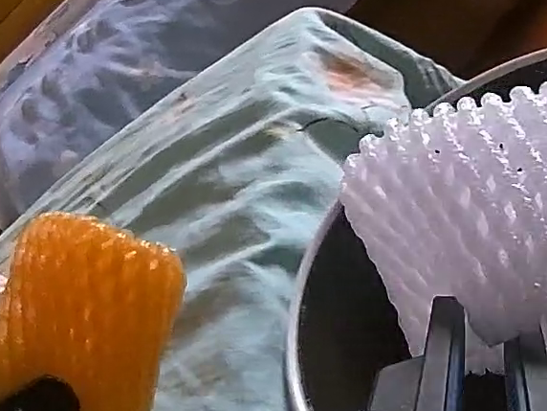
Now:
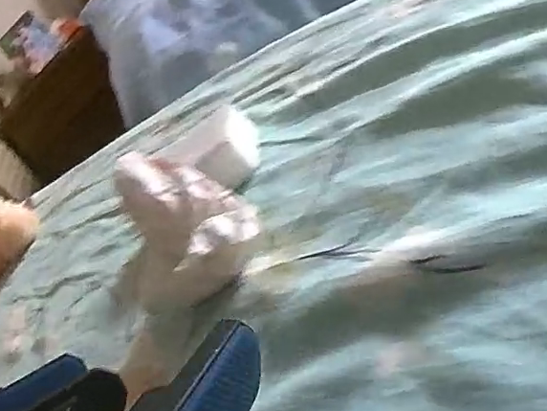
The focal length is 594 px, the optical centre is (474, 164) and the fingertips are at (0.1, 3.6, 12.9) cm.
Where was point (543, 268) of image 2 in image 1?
[189, 335]
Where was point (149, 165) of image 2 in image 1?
out of view
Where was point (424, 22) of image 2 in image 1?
[178, 130]
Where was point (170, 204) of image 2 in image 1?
out of view
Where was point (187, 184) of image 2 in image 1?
out of view
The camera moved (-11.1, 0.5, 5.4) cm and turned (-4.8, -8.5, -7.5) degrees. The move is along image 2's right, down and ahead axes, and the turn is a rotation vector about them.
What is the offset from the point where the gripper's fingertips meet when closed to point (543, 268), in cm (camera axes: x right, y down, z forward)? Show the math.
Match in image 1: (189, 335)
Lens distortion: too large to triangulate
Depth ≈ 18.2 cm
Right of the camera = (x − centre x) × depth ÷ focal length = (543 − 474) × 18.2 ÷ 594 = 2.1 cm
Down from the camera = (y − centre y) × depth ÷ focal length = (268 − 164) × 18.2 ÷ 594 = 3.2 cm
From the fingertips = (right, down, depth) − fingertips = (2.1, 3.2, 18.2) − (0.1, 3.6, 12.9) = (2.0, -0.4, 5.3) cm
Is that point where the fingertips would close? no
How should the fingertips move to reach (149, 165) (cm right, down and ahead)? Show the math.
Match in image 1: out of view, so can't triangulate
Depth ≈ 24.5 cm
Right of the camera ≈ -15.0 cm
Down from the camera ≈ 0.0 cm
From the fingertips = (right, down, depth) − fingertips = (-15.0, 0.0, 24.5) − (0.1, 3.6, 12.9) = (-15.1, -3.6, 11.6) cm
Is that point where the fingertips would close? no
